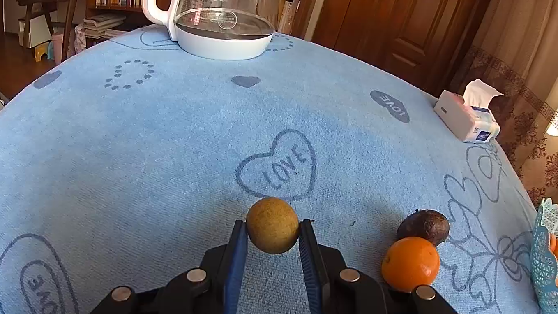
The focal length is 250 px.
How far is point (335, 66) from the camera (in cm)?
38.1
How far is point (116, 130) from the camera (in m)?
0.174
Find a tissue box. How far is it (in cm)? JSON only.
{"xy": [472, 124], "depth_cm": 31.0}
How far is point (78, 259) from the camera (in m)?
0.103
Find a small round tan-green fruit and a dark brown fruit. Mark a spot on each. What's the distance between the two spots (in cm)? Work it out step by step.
Small round tan-green fruit: pixel (271, 220), depth ≈ 11.2 cm
Dark brown fruit: pixel (424, 224), depth ≈ 14.6 cm
Offset across the image ≈ 10.5 cm
Depth offset = 14.6 - 11.2 = 3.4 cm
Straight-line distance = √(offset across the image² + depth offset²) = √(10.5² + 3.4²) = 11.0 cm
